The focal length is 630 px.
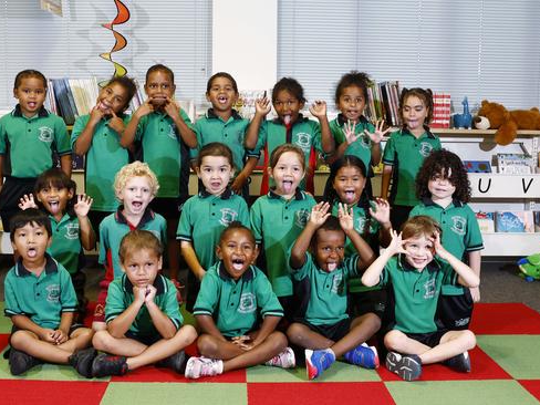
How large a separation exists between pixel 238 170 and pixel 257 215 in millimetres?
572

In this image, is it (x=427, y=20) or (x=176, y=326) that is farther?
(x=427, y=20)

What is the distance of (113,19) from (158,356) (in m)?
2.93

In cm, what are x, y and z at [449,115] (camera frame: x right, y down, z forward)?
(130, -63, 460)

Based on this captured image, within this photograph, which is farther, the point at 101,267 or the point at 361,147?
the point at 101,267

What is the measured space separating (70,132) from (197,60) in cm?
111

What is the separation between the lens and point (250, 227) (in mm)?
3059

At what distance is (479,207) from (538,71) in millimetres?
1152

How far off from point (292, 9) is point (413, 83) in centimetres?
107

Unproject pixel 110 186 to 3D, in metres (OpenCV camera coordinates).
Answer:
(-0.89, -0.09, 3.45)

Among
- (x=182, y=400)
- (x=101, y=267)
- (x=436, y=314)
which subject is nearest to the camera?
(x=182, y=400)

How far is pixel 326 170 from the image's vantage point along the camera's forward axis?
4407 mm

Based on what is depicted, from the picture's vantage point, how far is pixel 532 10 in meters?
4.86

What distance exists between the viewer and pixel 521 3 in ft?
15.9

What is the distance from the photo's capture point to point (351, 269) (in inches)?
114

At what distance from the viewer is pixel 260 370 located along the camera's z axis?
2671 millimetres

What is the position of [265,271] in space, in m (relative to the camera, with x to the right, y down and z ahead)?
(-0.02, 0.33, 3.03)

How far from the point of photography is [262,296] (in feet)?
8.79

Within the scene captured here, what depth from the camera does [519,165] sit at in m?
4.65

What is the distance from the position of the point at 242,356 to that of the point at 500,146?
3.16 meters

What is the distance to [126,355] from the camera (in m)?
2.59

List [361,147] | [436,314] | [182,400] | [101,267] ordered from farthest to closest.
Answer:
[101,267]
[361,147]
[436,314]
[182,400]

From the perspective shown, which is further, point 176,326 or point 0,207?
point 0,207
